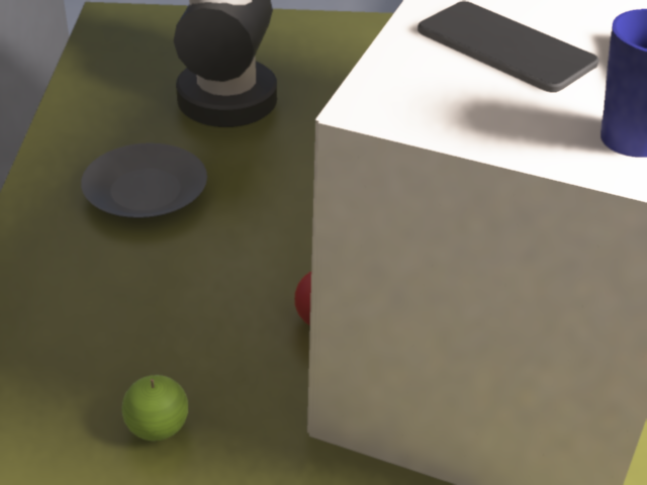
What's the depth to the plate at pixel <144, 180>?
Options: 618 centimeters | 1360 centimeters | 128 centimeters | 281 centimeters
128 centimeters

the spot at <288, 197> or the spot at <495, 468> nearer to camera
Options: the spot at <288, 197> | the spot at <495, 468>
the spot at <495, 468>

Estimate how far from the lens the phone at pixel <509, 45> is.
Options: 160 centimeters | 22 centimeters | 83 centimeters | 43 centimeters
83 centimeters

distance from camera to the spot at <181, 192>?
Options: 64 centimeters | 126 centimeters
126 centimeters

